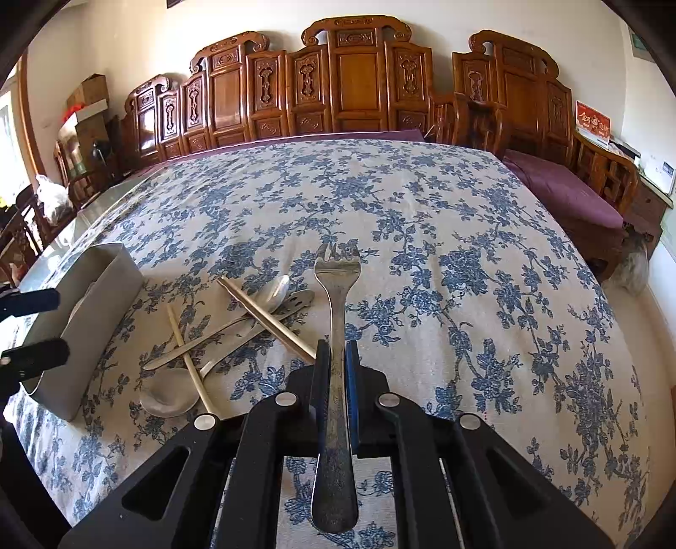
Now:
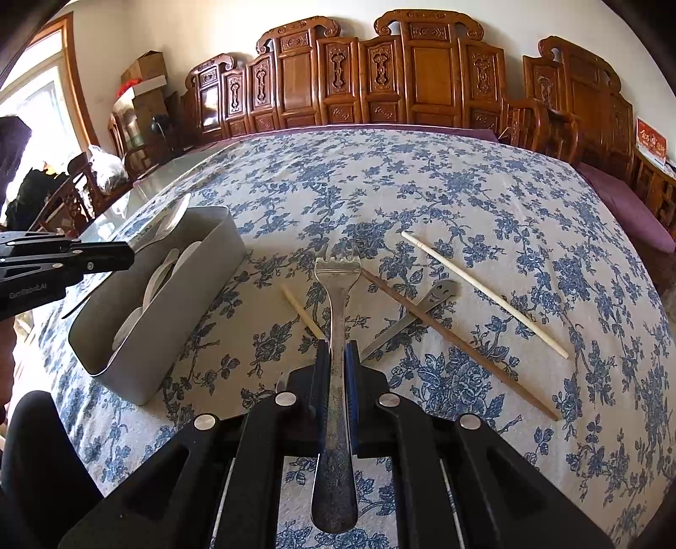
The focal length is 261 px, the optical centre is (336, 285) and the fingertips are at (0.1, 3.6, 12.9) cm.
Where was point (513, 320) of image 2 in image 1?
[372, 326]
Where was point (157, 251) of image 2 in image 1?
[79, 285]
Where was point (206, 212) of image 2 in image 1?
[108, 248]
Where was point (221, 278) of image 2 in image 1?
[120, 307]
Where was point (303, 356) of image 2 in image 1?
[171, 371]
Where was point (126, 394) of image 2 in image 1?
[60, 413]
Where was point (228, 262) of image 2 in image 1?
[126, 292]
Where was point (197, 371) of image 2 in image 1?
[103, 389]
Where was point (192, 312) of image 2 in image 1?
[100, 339]
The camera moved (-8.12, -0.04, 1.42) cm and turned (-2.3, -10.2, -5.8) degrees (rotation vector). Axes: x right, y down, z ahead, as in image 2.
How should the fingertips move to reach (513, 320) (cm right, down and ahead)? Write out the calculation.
In image 1: (372, 326)
Lens distortion: too large to triangulate
Depth ≈ 16.7 cm
Right of the camera ≈ 13.7 cm
Down from the camera ≈ 2.7 cm
Offset = (right, down, depth) - fingertips = (13.7, 2.7, 16.7) - (0.1, 3.6, 12.9) = (13.6, -0.9, 3.8) cm
Would closing now pinch that exact spot? no
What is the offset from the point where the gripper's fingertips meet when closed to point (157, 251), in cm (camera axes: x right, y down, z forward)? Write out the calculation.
In image 1: (79, 285)
Lens distortion: too large to triangulate
Depth ≈ 26.1 cm
Right of the camera ≈ -21.8 cm
Down from the camera ≈ -4.1 cm
Offset = (right, down, depth) - fingertips = (-21.8, -4.1, 26.1) - (0.1, 3.6, 12.9) = (-21.9, -7.7, 13.2) cm
Would closing now pinch that exact spot? no
